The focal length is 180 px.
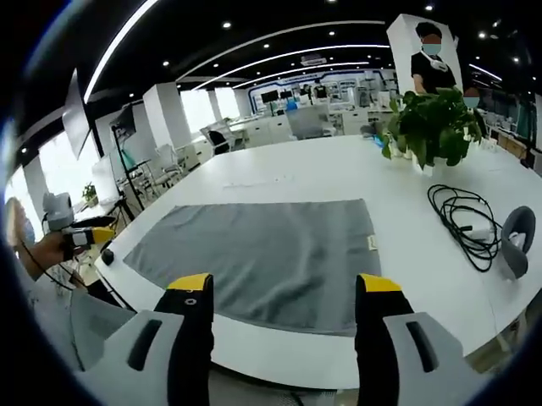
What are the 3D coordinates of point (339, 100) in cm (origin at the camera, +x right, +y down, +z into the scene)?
(215.8, -357.2, 559.3)

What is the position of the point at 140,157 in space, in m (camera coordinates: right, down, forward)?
(-3.743, -1.073, 3.619)

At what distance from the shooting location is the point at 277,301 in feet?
0.848

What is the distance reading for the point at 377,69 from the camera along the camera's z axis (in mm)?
4727

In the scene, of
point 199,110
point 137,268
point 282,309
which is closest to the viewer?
point 282,309

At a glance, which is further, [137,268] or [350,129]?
[350,129]

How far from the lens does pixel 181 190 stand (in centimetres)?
83.3

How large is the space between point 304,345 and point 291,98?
253.01 inches

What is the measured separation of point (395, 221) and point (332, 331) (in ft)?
0.918

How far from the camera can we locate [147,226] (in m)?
0.576

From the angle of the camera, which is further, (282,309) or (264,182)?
(264,182)

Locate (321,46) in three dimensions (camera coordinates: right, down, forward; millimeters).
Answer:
(1187, -4347, 3673)

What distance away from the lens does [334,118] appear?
252.7 cm

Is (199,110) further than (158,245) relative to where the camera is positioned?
Yes

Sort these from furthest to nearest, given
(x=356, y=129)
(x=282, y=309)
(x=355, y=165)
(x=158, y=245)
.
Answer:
(x=356, y=129) → (x=355, y=165) → (x=158, y=245) → (x=282, y=309)

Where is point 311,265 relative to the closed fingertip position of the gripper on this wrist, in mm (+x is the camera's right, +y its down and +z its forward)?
(46, 69, 183)

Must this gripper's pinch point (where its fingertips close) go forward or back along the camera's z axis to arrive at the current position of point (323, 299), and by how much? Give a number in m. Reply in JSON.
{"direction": "forward", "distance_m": 0.116}

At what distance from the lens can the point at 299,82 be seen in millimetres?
5591

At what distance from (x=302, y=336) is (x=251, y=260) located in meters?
0.190

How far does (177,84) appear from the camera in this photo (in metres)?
3.953

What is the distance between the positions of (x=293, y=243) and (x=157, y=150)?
3938mm

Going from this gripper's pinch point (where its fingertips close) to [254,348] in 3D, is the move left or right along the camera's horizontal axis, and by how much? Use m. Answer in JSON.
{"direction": "left", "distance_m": 0.049}

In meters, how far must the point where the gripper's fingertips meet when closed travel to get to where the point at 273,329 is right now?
0.169

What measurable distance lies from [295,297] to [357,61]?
24.559ft

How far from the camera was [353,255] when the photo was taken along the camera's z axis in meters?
0.305

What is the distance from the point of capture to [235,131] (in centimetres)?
308.5

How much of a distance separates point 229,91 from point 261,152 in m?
6.212
